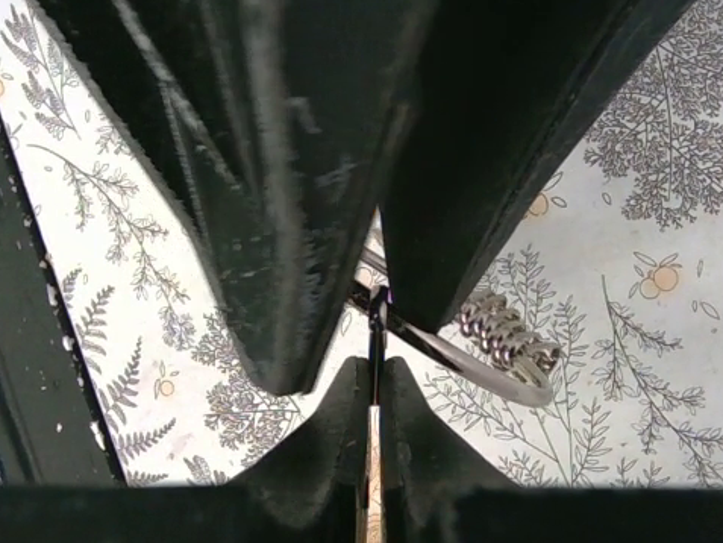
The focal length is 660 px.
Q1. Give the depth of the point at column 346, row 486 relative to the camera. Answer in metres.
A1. Maybe 0.077m.

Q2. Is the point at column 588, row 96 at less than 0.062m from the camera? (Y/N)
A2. N

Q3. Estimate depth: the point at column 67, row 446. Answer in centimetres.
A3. It's 33.1cm away.

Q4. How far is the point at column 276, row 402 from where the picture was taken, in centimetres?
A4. Maybe 30.6cm.

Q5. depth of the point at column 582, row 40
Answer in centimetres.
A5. 7.6cm.

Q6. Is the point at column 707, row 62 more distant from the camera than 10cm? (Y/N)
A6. Y

